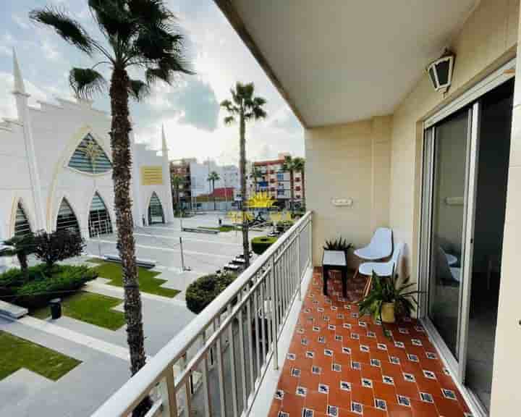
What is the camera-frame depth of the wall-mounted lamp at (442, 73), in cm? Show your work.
Edge pixels: (445, 49), (439, 91)
Actual size across the view ~ 28.9 cm
Size in the image = sqrt((445 - 439)**2 + (91 - 49)**2) = 42 px
Focal length ~ 220 px
Distance = focal length * actual size / size in the image = 220 * 28.9 / 42 = 151.4 cm
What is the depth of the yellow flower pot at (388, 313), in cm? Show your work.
Edge pixels: (388, 302), (388, 323)
Actual size across the view ~ 20.6 cm
Size in the image = 323 - 302 = 21 px
Distance = focal length * actual size / size in the image = 220 * 20.6 / 21 = 215.8 cm
